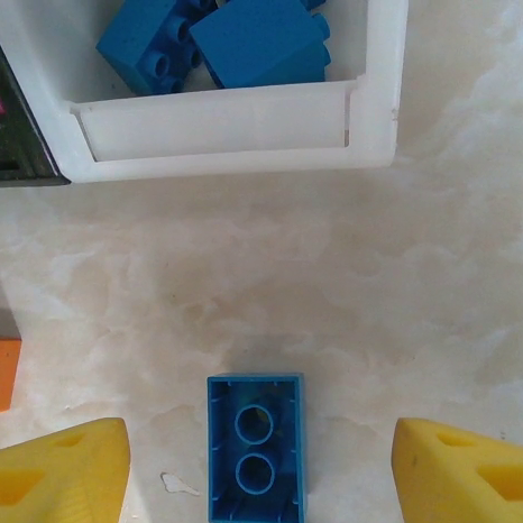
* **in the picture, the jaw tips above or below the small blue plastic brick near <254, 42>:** below
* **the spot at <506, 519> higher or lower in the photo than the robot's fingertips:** lower
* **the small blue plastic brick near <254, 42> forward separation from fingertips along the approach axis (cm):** 10.6
